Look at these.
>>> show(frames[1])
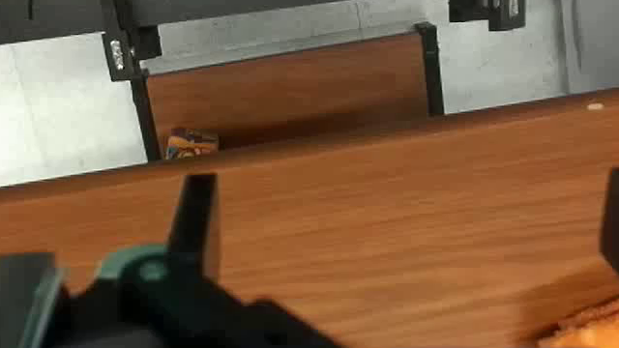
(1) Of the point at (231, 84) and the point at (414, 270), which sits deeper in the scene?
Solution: The point at (231, 84)
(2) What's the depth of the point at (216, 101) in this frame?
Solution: Around 91.4cm
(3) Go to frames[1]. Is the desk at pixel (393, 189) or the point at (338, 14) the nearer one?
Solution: The desk at pixel (393, 189)
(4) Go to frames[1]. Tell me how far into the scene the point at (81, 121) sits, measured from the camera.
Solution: Around 127.7cm
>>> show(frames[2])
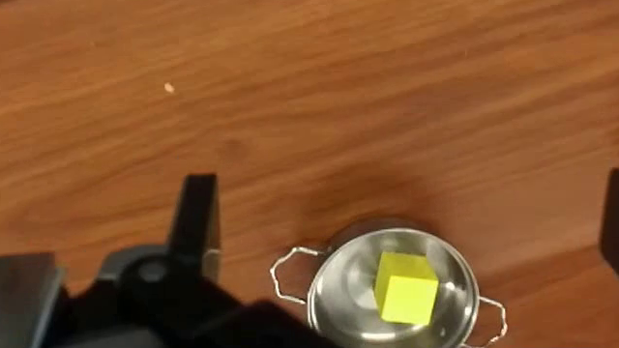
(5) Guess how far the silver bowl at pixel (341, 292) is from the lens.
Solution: Around 45.6cm
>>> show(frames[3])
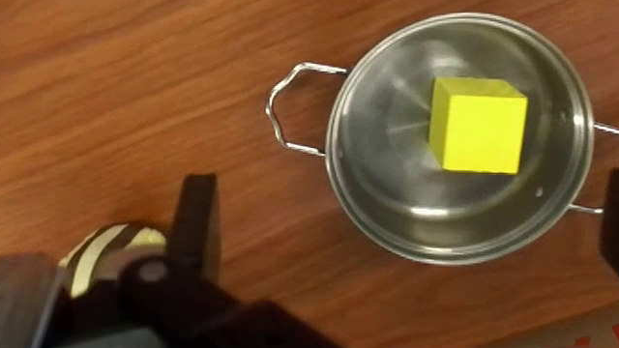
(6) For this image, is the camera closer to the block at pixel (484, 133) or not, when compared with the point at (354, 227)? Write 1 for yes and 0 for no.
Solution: 1
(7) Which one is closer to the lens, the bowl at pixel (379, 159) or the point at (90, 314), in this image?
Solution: The point at (90, 314)
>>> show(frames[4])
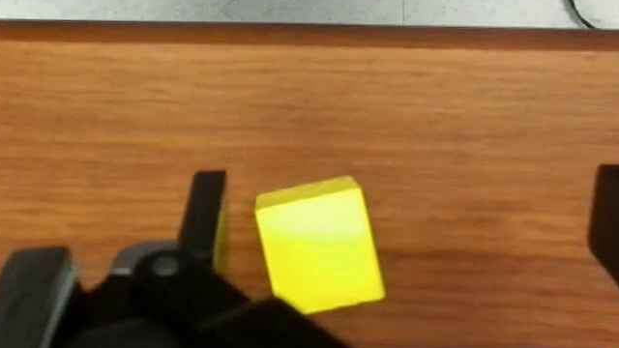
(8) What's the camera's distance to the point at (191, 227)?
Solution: Around 13.2cm
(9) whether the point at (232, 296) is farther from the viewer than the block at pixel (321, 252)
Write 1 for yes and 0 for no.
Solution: 0
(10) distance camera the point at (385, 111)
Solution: Around 22.3cm
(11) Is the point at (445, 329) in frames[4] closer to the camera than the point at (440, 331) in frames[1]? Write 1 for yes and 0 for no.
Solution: 1
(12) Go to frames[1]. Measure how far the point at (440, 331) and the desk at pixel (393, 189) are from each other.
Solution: Around 12.8cm
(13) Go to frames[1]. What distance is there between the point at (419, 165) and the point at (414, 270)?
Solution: Around 8.6cm
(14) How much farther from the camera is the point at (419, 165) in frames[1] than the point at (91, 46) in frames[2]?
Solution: 14.1cm
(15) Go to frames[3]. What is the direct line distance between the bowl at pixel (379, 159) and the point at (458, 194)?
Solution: Around 3.8cm
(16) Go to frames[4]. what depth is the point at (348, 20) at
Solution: Around 95.9cm
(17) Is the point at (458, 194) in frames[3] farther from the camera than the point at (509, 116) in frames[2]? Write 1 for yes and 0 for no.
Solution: 0
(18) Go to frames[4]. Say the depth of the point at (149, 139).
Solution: Around 22.4cm
